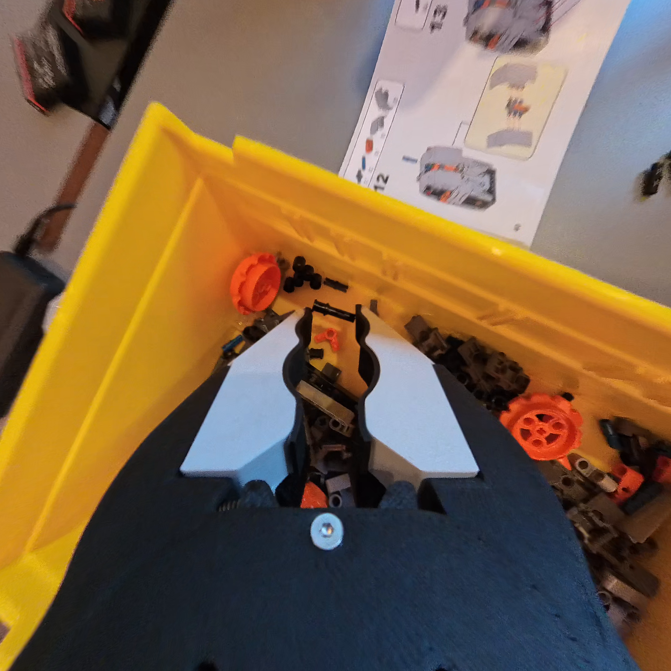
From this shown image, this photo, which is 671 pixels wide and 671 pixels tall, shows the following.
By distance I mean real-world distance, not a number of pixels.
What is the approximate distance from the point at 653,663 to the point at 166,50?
1.521 feet

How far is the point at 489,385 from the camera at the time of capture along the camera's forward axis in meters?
0.156

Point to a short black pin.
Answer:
(332, 310)

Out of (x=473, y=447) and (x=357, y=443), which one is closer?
(x=473, y=447)

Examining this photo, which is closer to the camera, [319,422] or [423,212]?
[423,212]

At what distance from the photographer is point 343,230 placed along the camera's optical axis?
0.110 meters

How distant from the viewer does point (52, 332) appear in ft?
0.341

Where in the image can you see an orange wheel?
[255, 282]

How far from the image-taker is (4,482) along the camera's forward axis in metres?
0.109

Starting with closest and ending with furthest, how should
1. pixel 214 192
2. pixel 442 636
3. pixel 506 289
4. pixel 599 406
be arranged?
pixel 442 636, pixel 506 289, pixel 214 192, pixel 599 406

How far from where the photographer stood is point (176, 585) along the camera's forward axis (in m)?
0.044

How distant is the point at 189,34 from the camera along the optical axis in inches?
8.40

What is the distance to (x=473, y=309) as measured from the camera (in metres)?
0.119

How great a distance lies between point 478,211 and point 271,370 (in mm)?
163

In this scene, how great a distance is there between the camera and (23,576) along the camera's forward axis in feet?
0.407

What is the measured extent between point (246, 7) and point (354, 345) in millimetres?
258

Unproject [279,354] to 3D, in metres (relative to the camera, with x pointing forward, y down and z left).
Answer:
(0.100, 0.007, 0.020)

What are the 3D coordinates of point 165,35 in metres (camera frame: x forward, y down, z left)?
(0.217, -0.232, 0.131)

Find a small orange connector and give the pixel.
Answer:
(327, 337)

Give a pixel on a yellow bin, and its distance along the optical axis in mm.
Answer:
(145, 290), 125 mm

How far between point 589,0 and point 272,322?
25.3cm
